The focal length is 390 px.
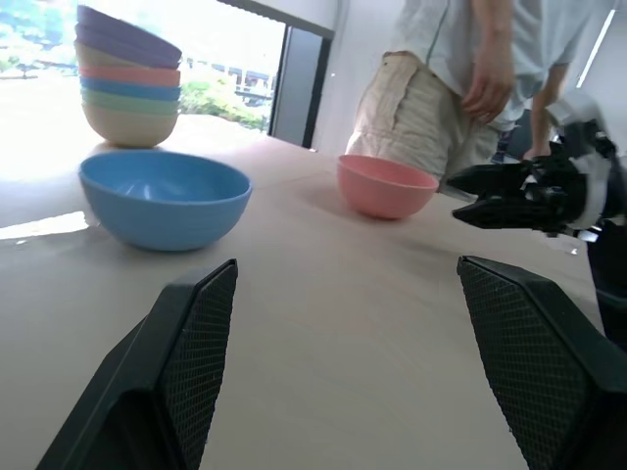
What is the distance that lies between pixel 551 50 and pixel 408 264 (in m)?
0.81

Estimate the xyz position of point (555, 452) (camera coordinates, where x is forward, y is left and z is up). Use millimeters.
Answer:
(64, -41, -36)

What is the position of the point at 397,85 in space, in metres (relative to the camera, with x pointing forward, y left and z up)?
(0.865, -0.188, 0.340)

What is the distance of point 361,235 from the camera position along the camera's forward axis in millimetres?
423

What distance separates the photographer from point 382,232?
17.43 inches

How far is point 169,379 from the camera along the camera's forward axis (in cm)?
6.2

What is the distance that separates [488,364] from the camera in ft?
0.29

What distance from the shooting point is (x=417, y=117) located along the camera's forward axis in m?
0.86

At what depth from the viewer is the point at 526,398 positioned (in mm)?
73

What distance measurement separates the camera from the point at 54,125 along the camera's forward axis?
1.888 ft

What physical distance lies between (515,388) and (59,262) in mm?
288

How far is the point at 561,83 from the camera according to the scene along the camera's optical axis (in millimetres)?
901

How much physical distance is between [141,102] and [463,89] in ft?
2.21

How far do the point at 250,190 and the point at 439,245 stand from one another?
0.785ft

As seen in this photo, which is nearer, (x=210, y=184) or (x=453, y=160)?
(x=210, y=184)

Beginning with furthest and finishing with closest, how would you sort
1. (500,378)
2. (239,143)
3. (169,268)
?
(239,143) > (169,268) > (500,378)

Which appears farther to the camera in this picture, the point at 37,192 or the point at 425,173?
the point at 425,173

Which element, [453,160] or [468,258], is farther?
[453,160]

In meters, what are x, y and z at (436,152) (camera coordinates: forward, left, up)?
(0.873, -0.278, 0.192)

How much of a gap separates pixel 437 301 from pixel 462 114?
0.69 m

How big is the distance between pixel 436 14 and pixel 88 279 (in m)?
0.88

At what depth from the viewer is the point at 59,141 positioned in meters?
0.52

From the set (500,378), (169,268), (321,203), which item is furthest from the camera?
(321,203)
